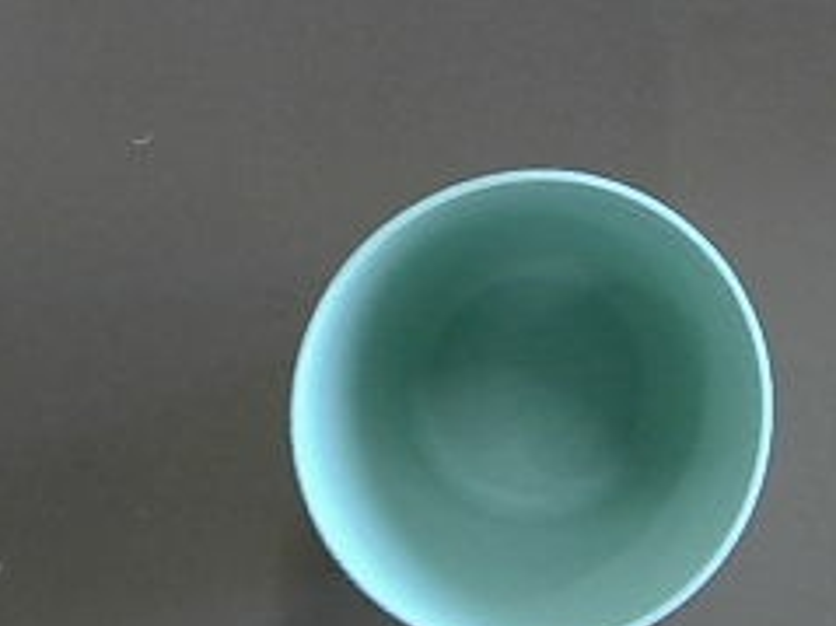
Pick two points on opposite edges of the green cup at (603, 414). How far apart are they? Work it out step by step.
Real size ~ 7.7 cm
Endpoints: (288, 414), (774, 414)
Size in the image = 774 - 288 = 486 px
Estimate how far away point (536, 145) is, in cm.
34.6
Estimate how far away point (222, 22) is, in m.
0.35
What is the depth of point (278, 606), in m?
0.33
